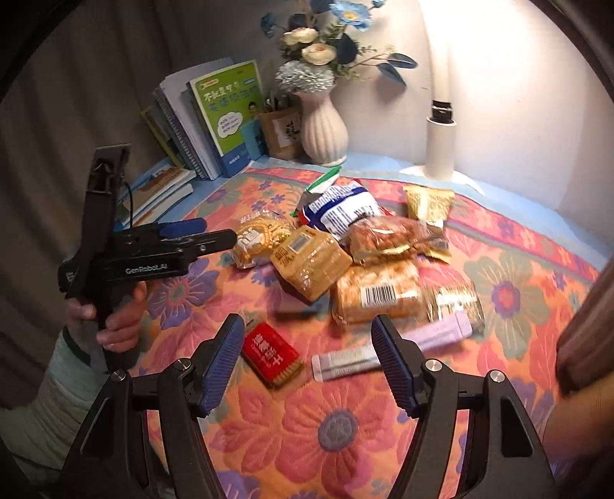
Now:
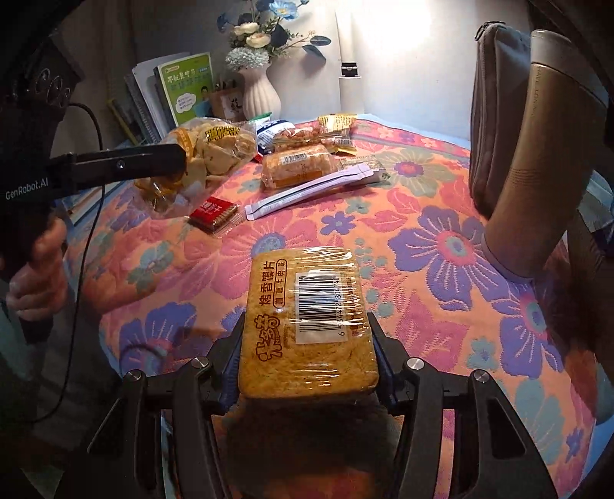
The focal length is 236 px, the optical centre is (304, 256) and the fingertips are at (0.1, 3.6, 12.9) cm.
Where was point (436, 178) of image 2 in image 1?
[530, 318]
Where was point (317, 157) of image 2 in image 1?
[408, 300]
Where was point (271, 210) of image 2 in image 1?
[344, 374]
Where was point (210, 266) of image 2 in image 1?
[273, 439]
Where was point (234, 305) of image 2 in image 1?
[299, 489]
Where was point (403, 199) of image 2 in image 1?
[492, 364]
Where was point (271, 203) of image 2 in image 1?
[346, 366]
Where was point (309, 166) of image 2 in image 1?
[396, 308]
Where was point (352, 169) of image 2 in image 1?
[448, 321]
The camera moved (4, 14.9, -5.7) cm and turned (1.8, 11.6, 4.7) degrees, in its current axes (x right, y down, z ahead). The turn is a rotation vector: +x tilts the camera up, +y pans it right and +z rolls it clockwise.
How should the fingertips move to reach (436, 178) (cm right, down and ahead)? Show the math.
Same point in image 1: (530, 318)
Lens distortion: too large to triangulate
Depth by eye ~ 25.0 cm
Right of the camera ~ 16.4 cm
Down from the camera ~ -9.7 cm
Offset = (right, down, depth) - fingertips = (16.4, -9.7, 25.0) - (0.1, 3.6, 12.9) = (16.3, -13.3, 12.1) cm
Between the fingers? no
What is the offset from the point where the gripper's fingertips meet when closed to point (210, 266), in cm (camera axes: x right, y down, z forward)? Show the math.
Same point in image 1: (273, 439)
Lens distortion: too large to triangulate
Depth by eye ~ 19.3 cm
Right of the camera ~ -8.1 cm
Down from the camera ~ 0.8 cm
Offset = (right, down, depth) - fingertips = (-8.1, 0.8, 19.3) - (0.1, 3.6, 12.9) = (-8.2, -2.8, 6.4) cm
Between the fingers? no
